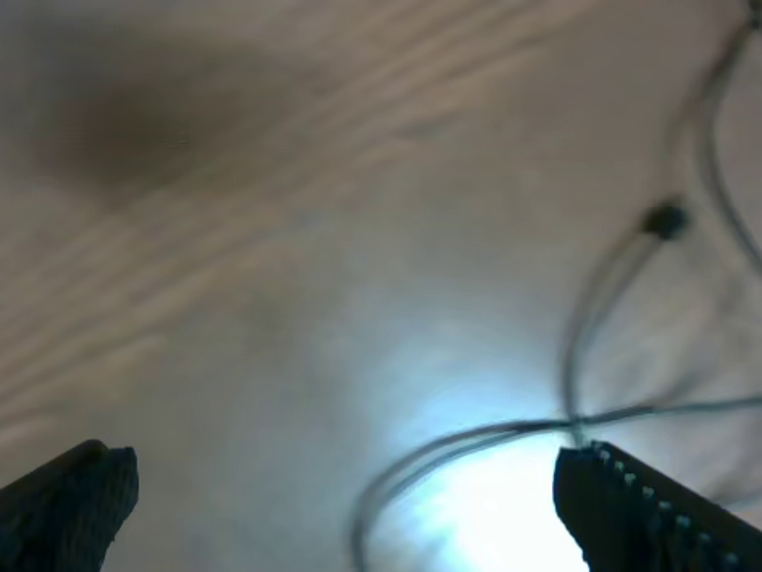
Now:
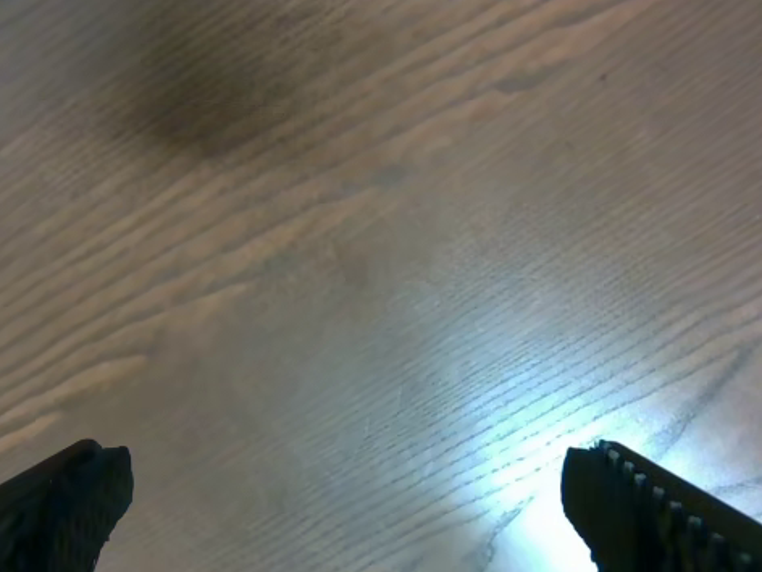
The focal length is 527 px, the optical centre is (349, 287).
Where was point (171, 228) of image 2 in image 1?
[81, 282]
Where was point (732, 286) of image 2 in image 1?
[619, 311]
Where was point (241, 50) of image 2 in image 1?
[147, 104]
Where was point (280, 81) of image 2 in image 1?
[187, 133]
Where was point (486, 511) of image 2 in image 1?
[413, 543]
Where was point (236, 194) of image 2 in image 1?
[147, 245]
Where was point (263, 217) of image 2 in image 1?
[176, 267]
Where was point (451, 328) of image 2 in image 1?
[367, 366]
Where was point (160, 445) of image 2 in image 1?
hidden
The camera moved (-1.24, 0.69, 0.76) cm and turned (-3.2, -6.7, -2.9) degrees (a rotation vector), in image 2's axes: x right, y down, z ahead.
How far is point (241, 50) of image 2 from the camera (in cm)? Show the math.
Same point in image 1: (147, 104)
Lens distortion: small
Corrected for the turn = (147, 104) rotated by (3.2, 6.7, 2.9) degrees = (221, 69)
Parallax in x = 221 - 241 = -20 px
Pixels from centre = 221 - 349 = -128 px
Depth = (focal length * move right - pixels from centre * move ahead) / parallax = (527 * (-1.24) - (-128) * 0.76) / (-20) = (-653.48 - (-97.28)) / (-20) = -556.2 / (-20) = 27.8 cm
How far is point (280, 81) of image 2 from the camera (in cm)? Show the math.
Same point in image 1: (187, 133)
Lens distortion: small
Corrected for the turn = (187, 133) rotated by (3.2, 6.7, 2.9) degrees = (259, 99)
Parallax in x = 259 - 280 = -21 px
Pixels from centre = 259 - 349 = -90 px
Depth = (focal length * move right - pixels from centre * move ahead) / parallax = (527 * (-1.24) - (-90) * 0.76) / (-21) = (-653.48 - (-68.4)) / (-21) = -585.08 / (-21) = 27.9 cm
